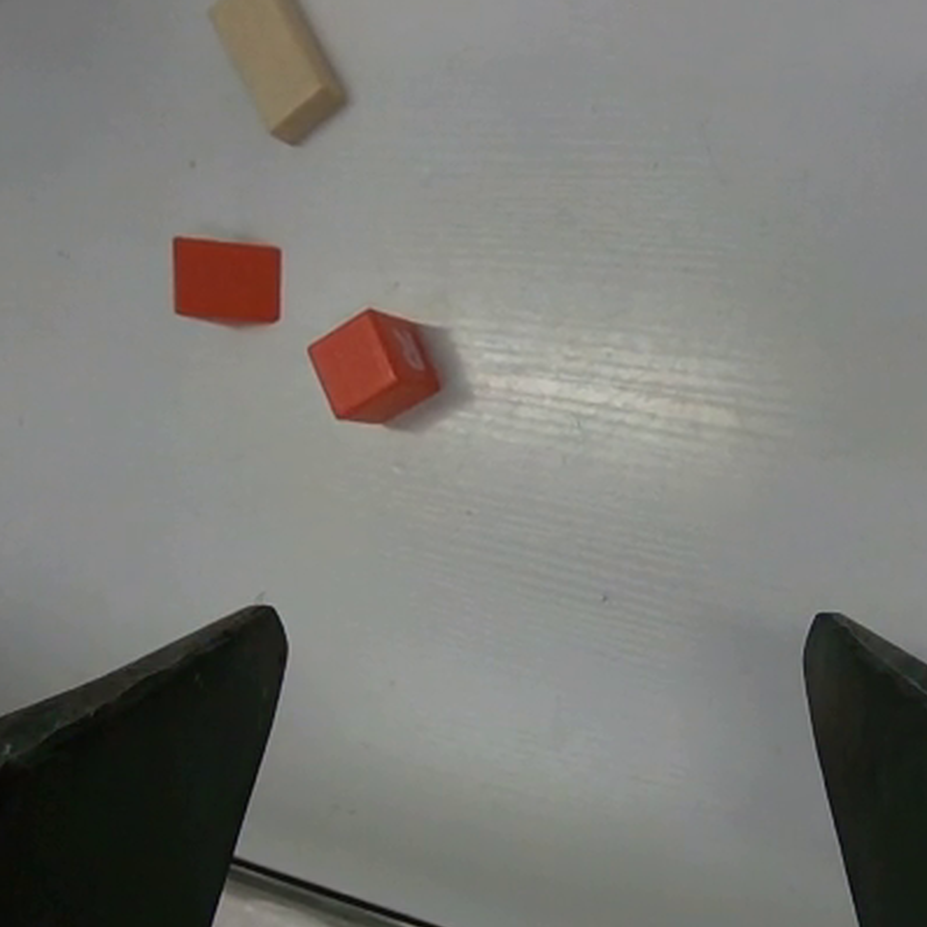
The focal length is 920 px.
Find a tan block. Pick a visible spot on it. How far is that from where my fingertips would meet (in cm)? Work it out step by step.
Where the fingertips would meet: pixel (539, 633), depth ~ 14.9 cm
Tan block: pixel (262, 26), depth ~ 33.7 cm
Forward = object depth - fingertip depth = 33.7 - 14.9 = 18.8 cm
Right of the fingertips ~ -11.1 cm
Down from the fingertips ~ -20.1 cm
Distance = sqrt(forward**2 + right**2 + down**2) = sqrt(18.8**2 + (-11.1)**2 + (-20.1)**2) = 29.7 cm
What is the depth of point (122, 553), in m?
0.39
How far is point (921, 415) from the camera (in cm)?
28.0
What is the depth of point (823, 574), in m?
0.29
